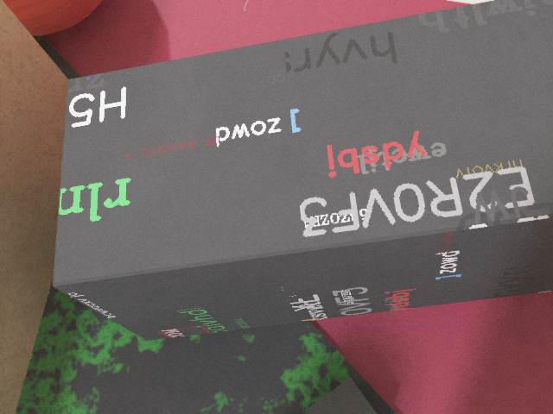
real distance the point at column 492, row 262 to the point at column 25, row 203:
16.9 cm
camera depth of the point at column 154, row 281:
18.3 cm
lens-to-point at column 293, row 291 distance:
20.2 cm
nearest pick (the point at column 446, row 286, the point at column 25, row 203):
the point at column 446, row 286
depth reading for the point at column 492, row 262:
19.0 cm
